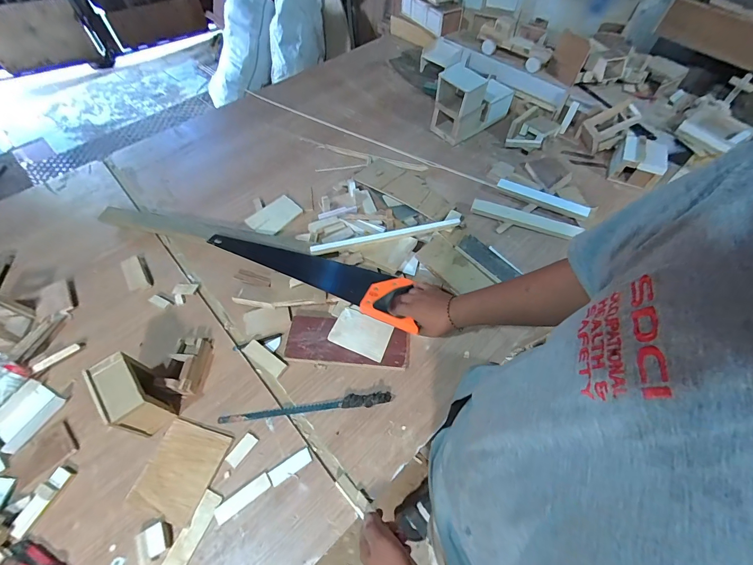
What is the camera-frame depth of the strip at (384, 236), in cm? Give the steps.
Edge pixels: (309, 252), (460, 223)
Actual span across the line of sight ≈ 35.4 cm
Apparent span = √((460 - 309)² + (252 - 223)²) = 154 px
Focal length ≈ 330 px
Depth = focal length · actual span / apparent span = 330 · 35.4 / 154 = 75.9 cm
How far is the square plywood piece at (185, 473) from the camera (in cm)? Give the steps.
Edge pixels: (203, 427), (155, 514)
Actual span across the line of sight ≈ 16.6 cm
Apparent span = √((203 - 155)² + (514 - 427)²) = 99 px
Depth = focal length · actual span / apparent span = 330 · 16.6 / 99 = 55.3 cm
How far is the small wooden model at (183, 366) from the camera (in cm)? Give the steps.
Edge pixels: (154, 369), (209, 369)
Actual span across the line of sight ≈ 10.4 cm
Apparent span = 209 - 154 = 55 px
Depth = focal length · actual span / apparent span = 330 · 10.4 / 55 = 62.4 cm
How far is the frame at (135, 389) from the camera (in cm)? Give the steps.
Edge pixels: (100, 361), (155, 434)
Actual span across the line of sight ≈ 15.6 cm
Apparent span = √((155 - 100)² + (434 - 361)²) = 91 px
Depth = focal length · actual span / apparent span = 330 · 15.6 / 91 = 56.6 cm
